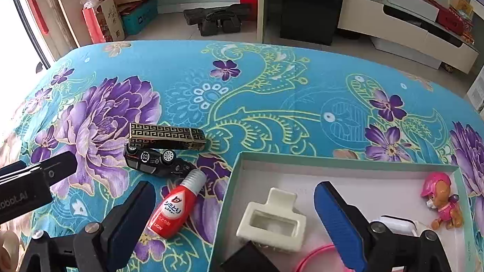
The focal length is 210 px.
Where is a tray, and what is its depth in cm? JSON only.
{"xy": [349, 163], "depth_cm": 17.9}
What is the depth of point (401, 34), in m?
0.914
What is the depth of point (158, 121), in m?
0.254
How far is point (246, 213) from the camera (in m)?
0.157
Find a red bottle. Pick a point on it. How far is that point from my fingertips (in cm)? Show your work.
Where the fingertips would meet: pixel (234, 183), depth ≈ 12.9 cm
Red bottle: pixel (176, 208), depth ≈ 17.3 cm
Forward = object depth - fingertip depth = 17.3 - 12.9 = 4.4 cm
Right of the fingertips ≈ -5.1 cm
Down from the fingertips ≈ 3.6 cm
Distance = √(forward² + right² + down²) = √(4.4² + (-5.1)² + 3.6²) = 7.6 cm
